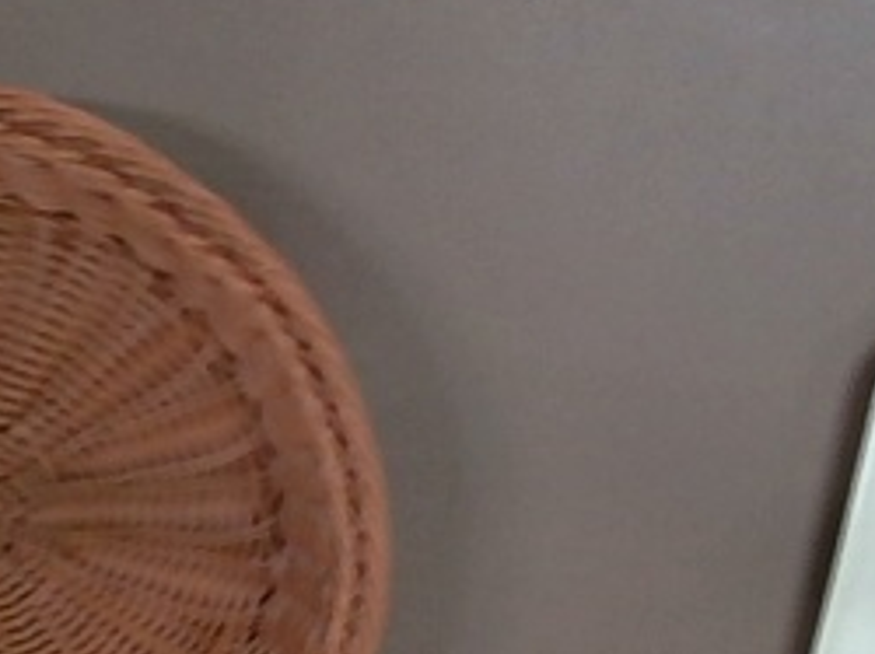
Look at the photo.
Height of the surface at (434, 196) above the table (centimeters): 0.0
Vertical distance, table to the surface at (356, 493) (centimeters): 5.9
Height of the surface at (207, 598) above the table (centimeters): 1.7
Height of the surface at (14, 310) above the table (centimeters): 1.6
